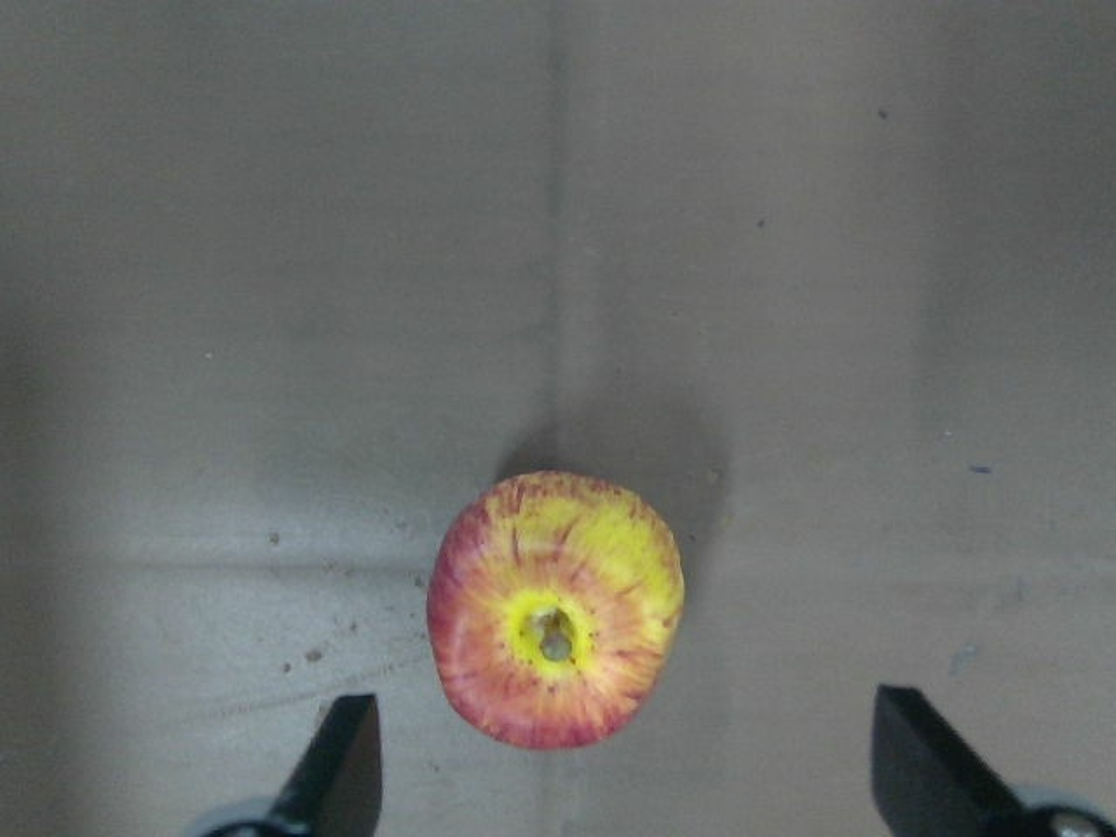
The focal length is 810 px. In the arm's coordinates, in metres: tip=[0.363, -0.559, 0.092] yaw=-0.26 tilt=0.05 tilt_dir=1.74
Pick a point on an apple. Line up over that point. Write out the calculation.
Apple: pixel (555, 583)
Going straight down, the gripper lands at: (616, 661)
Error right in the image ≈ -0.013 m
Error up in the image ≈ 0.018 m
Image right, in the arm's axes = (cos(yaw), sin(yaw)) = (cos(-0.26), sin(-0.26)) = (0.966, -0.257)
Image up, in the arm's axes = (-sin(yaw), cos(yaw)) = (0.257, 0.966)
Move = error right × image right + error up × image up = -0.013 × (0.966, -0.257) + 0.018 × (0.257, 0.966) = (-0.008, 0.021) m
Goal = tip + move = (0.363, -0.559) + (-0.008, 0.021) = (0.355, -0.538) m
Length of the move = √((-0.008)² + 0.021²) = 0.022 m
Lined up already (within 0.02 m)? 0.022 ≥ 0.02, so no
